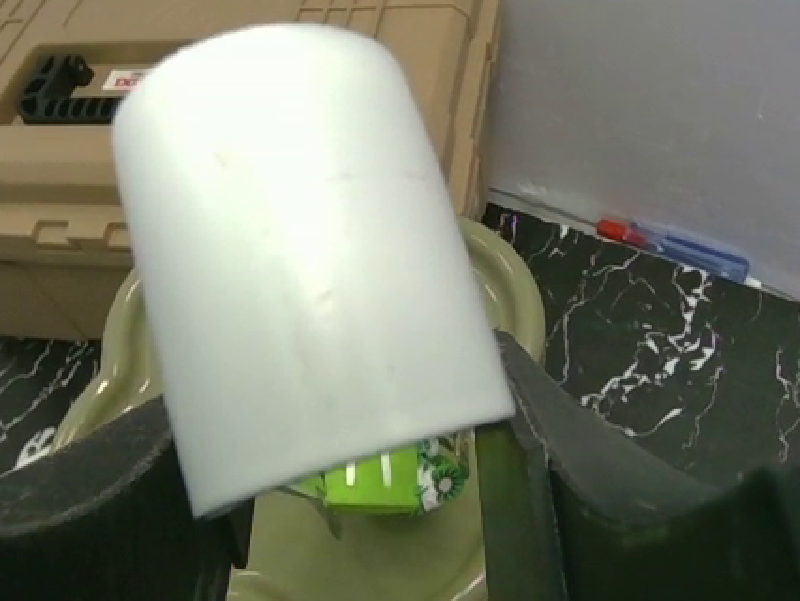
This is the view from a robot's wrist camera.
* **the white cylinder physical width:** 4 centimetres.
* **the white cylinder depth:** 10 centimetres.
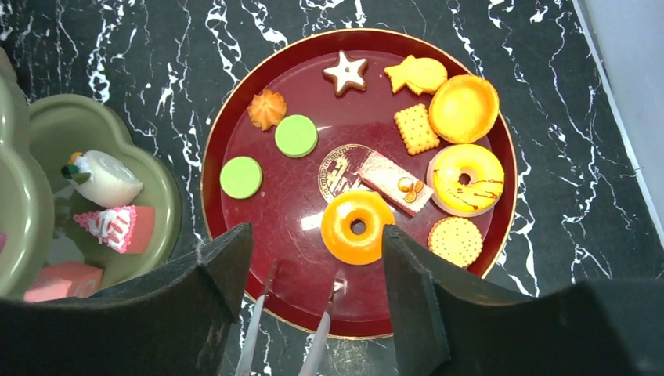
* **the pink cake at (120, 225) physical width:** 4 centimetres.
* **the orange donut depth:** 31 centimetres.
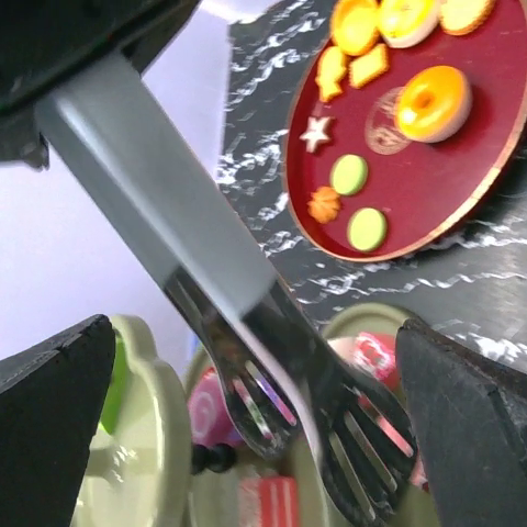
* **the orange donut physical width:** 7 centimetres.
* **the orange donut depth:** 41 centimetres.
